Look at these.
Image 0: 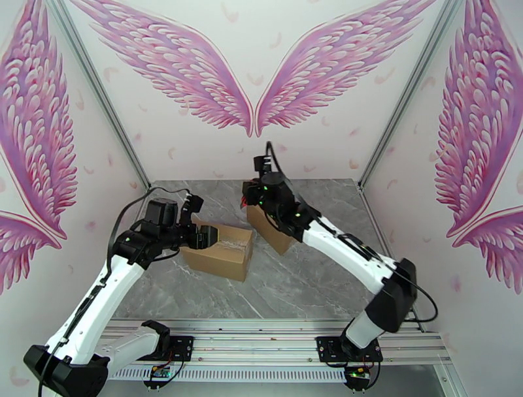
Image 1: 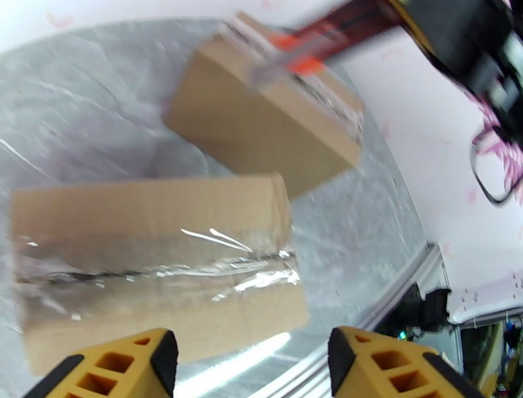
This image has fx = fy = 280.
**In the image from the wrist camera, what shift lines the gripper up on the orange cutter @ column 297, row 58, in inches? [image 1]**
1 inch right and 4 inches up.

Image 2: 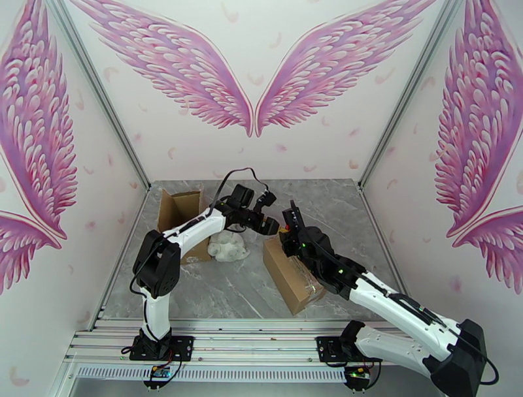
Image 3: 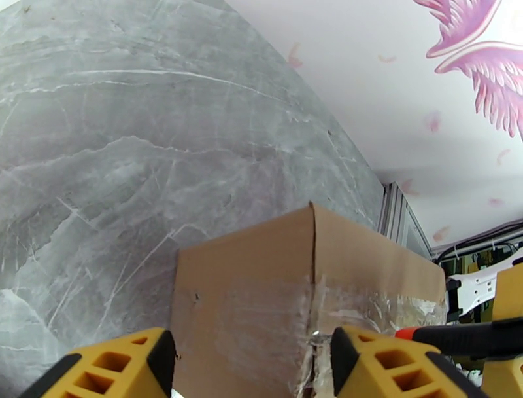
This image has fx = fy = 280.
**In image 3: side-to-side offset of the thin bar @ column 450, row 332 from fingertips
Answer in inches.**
3 inches right.

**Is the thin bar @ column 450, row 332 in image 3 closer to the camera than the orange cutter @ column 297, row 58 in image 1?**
Yes.

